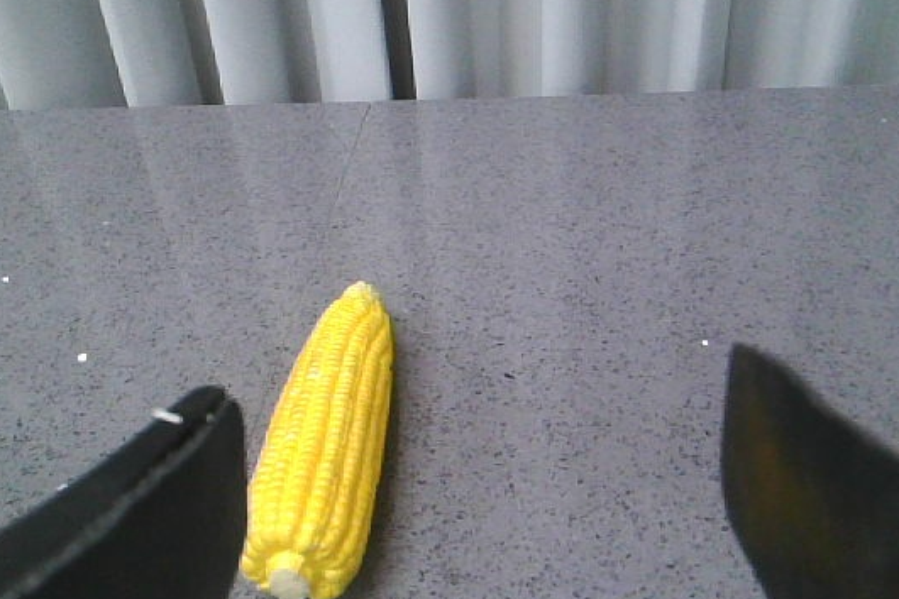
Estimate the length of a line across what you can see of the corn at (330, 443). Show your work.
Physical span ~ 4.8 cm
Opposite edges: (268, 432), (381, 453)
Span in the image = sqrt((381 - 268)**2 + (453 - 432)**2) = 115 px
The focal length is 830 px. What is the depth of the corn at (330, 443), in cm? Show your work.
Distance from the camera = focal length * physical span / span in the image = 830 * 4.8 / 115 = 34.6 cm
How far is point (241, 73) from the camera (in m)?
0.744
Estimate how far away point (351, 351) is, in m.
0.385
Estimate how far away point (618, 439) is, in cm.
39.1
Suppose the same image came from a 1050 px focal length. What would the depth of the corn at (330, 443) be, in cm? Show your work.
Distance from the camera = focal length * physical span / span in the image = 1050 * 4.8 / 115 = 43.8 cm
